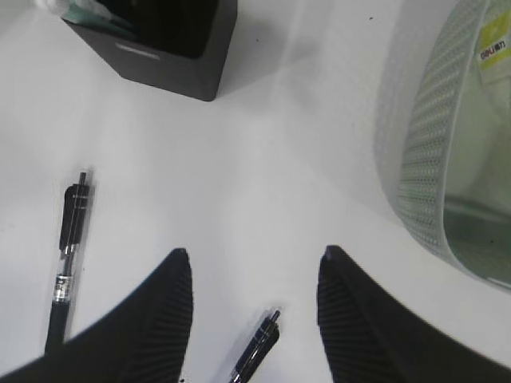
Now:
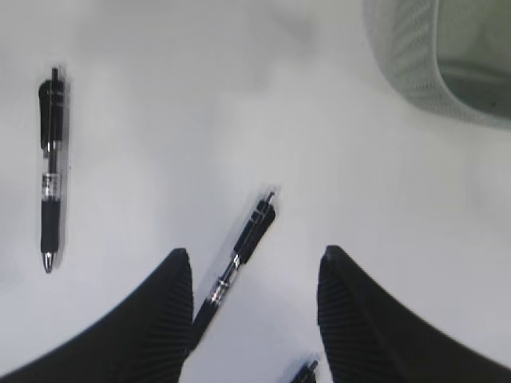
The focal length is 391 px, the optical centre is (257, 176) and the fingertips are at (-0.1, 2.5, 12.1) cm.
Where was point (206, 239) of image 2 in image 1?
[208, 354]
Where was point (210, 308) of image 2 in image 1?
out of view
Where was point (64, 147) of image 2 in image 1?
[81, 249]
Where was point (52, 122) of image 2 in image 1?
[73, 225]
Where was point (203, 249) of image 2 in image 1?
[203, 365]
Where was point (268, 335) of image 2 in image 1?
out of view
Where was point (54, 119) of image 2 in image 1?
[76, 222]
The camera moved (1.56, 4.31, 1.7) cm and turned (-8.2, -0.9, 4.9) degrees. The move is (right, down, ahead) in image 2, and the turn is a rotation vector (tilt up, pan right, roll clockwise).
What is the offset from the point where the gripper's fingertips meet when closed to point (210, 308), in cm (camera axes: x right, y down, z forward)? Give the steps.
Same point in image 1: out of view, so can't triangulate
Depth ≈ 28.4 cm
Right of the camera = (x - centre x) · depth / focal length = (210 - 257) · 28.4 / 391 = -3.4 cm
Down from the camera = (y - centre y) · depth / focal length = (308 - 176) · 28.4 / 391 = 9.6 cm
Offset = (right, down, depth) - fingertips = (-3.4, 9.6, 28.4) - (-0.1, 2.5, 12.1) = (-3.3, 7.1, 16.3) cm
Between the fingers? no
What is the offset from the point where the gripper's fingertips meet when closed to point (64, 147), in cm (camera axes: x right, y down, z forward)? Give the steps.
Same point in image 1: (81, 249)
Lens distortion: small
Without the rotation = (81, 249) rotated by (8.2, 0.9, -4.9) degrees = (96, 206)
Disparity in y = 206 - 147 = 59 px
Pixels from centre = 206 - 176 = 30 px
Depth = (focal length · move down - pixels from centre · move ahead) / disparity = (391 · 4.31 - 30 · 1.7) / 59 = (1685.21 - 51) / 59 = 1634.21 / 59 = 27.7 cm
Right of the camera = (x - centre x) · depth / focal length = (64 - 257) · 27.7 / 391 = -13.7 cm
Down from the camera = (y - centre y) · depth / focal length = (147 - 176) · 27.7 / 391 = -2.1 cm
Offset = (right, down, depth) - fingertips = (-13.7, -2.1, 27.7) - (-0.1, 2.5, 12.1) = (-13.6, -4.6, 15.6) cm
Between the fingers? no
